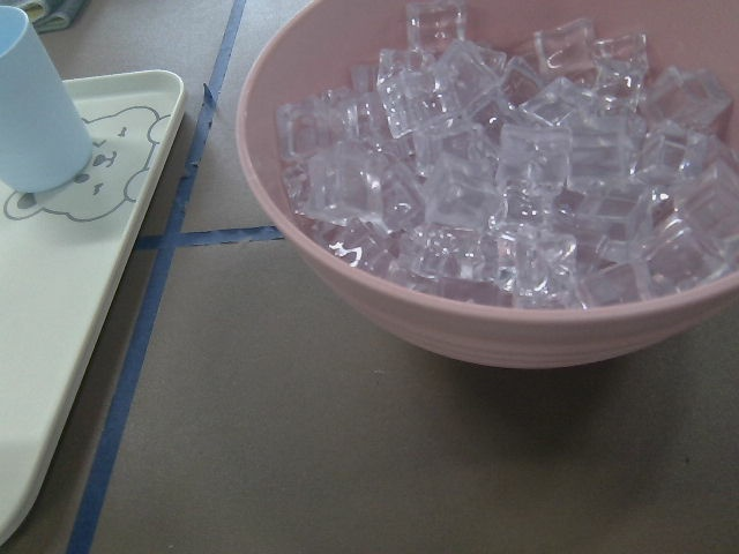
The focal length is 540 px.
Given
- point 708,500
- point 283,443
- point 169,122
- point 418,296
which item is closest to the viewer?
point 418,296

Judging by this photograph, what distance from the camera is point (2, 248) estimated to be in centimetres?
30.8

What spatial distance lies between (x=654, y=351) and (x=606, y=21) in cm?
14.5

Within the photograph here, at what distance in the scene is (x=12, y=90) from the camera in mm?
284

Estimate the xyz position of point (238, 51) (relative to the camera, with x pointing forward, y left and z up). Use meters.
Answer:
(0.396, 0.097, 0.169)

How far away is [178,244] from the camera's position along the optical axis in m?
0.292

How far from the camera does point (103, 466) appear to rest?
8.81 inches

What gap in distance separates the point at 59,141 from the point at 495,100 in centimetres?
25.6

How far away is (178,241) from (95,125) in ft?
0.455

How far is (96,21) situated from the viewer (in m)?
0.458

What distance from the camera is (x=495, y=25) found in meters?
0.253

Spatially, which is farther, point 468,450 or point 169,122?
point 169,122

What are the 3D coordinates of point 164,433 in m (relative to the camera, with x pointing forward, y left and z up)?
(0.229, 0.088, -0.065)

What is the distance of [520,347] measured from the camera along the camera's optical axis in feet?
0.473

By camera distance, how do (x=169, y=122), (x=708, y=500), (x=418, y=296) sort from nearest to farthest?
1. (x=418, y=296)
2. (x=708, y=500)
3. (x=169, y=122)

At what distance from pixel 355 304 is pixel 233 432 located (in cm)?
9.6

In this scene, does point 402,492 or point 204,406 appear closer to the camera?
point 402,492

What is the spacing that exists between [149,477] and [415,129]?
6.97 inches

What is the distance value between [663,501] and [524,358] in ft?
0.279

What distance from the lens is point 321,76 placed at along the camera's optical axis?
233 millimetres

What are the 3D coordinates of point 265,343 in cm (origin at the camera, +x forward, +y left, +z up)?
(24.7, 4.8, -2.9)

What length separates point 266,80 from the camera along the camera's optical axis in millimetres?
205

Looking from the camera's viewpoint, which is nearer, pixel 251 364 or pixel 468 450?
pixel 468 450
